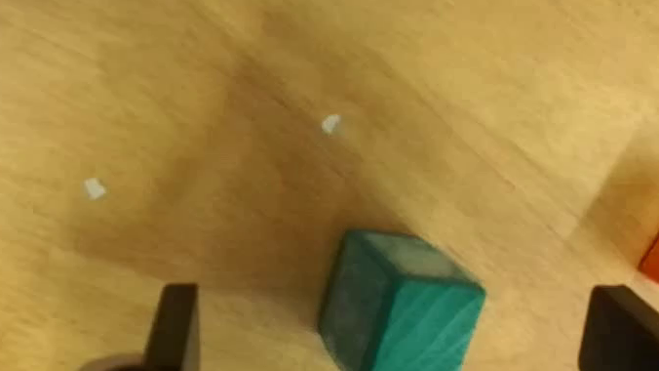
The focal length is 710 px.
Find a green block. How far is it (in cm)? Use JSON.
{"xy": [404, 300], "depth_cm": 16.2}
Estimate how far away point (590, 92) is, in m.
0.194
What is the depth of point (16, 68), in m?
0.155
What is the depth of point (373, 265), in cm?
17.2
